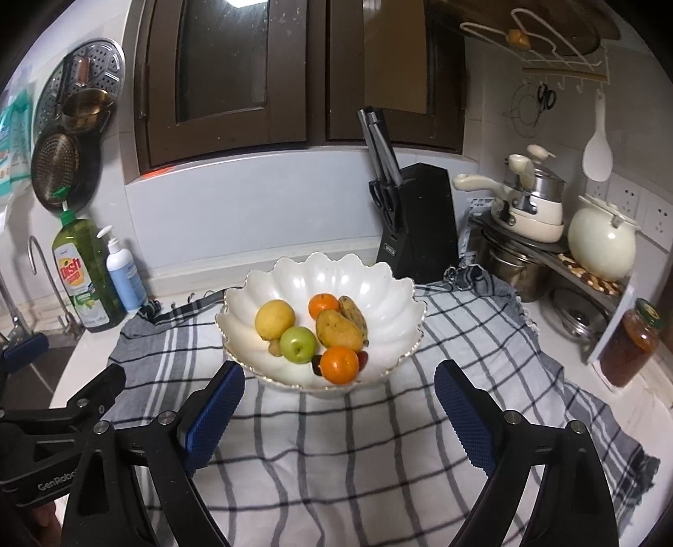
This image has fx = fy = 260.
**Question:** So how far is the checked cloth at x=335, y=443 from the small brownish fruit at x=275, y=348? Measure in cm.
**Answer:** Approximately 15.0 cm.

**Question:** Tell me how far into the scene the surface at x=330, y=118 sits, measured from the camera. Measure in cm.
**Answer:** Approximately 47.9 cm.

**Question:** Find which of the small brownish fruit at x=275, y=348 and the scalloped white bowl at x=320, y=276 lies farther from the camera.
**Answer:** The scalloped white bowl.

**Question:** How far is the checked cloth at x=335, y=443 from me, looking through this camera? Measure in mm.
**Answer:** Approximately 239 mm.

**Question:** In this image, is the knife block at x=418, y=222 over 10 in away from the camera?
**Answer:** Yes.

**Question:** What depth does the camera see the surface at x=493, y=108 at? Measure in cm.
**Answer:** Approximately 46.0 cm.

